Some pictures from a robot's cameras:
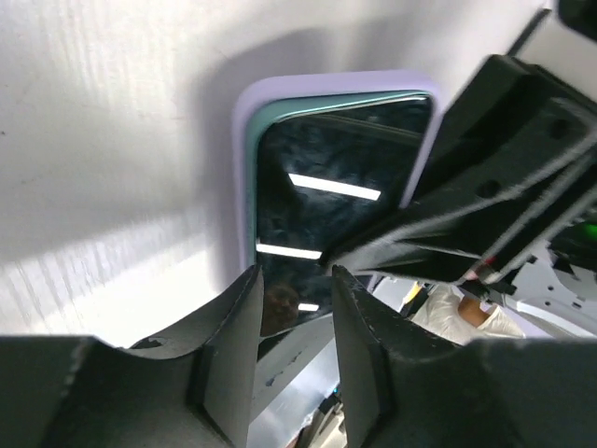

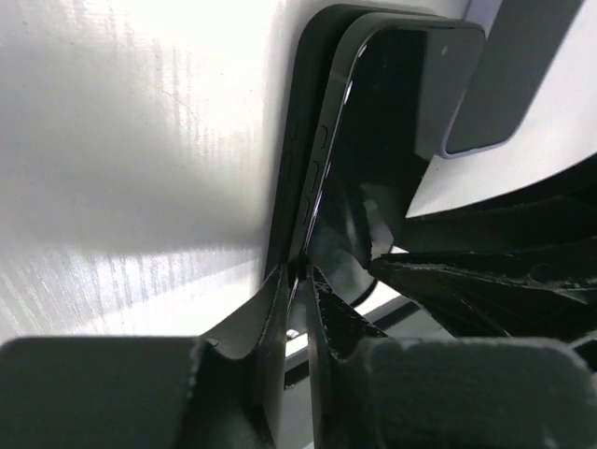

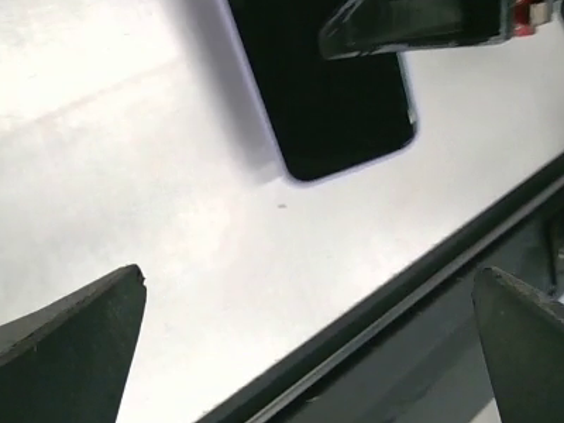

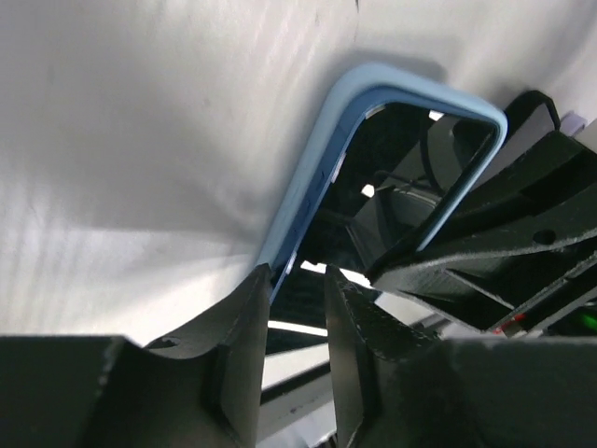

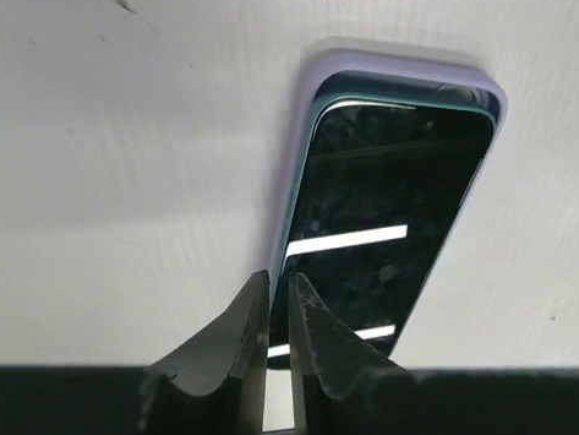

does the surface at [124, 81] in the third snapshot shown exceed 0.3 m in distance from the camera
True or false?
False.
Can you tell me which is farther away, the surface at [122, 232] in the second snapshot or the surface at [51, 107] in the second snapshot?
The surface at [122, 232] in the second snapshot.
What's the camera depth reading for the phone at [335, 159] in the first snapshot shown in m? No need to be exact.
0.14 m.
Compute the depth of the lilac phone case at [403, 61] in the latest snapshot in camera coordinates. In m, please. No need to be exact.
0.17 m.
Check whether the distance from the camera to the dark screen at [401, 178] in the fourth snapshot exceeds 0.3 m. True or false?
False.
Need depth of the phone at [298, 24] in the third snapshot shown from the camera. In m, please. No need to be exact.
0.25 m.
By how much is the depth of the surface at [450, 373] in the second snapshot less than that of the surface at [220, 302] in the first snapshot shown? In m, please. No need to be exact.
0.07 m.
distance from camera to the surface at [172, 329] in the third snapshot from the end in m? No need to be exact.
0.28 m.
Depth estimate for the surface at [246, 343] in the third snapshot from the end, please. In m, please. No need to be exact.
0.31 m.
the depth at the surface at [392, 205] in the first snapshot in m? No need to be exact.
0.17 m.
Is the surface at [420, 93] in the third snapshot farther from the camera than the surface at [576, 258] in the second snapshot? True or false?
True.
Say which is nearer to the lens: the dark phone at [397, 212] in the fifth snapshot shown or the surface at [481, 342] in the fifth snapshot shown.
The dark phone at [397, 212] in the fifth snapshot shown.
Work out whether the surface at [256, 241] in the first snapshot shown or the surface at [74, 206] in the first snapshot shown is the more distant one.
The surface at [256, 241] in the first snapshot shown.
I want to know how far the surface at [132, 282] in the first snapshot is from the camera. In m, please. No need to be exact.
0.14 m.
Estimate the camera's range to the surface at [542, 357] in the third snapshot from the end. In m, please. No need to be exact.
0.10 m.
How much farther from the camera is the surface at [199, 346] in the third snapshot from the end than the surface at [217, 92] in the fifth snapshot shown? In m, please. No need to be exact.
0.12 m.
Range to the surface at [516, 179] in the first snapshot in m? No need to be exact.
0.15 m.
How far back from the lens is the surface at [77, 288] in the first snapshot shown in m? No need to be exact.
0.12 m.
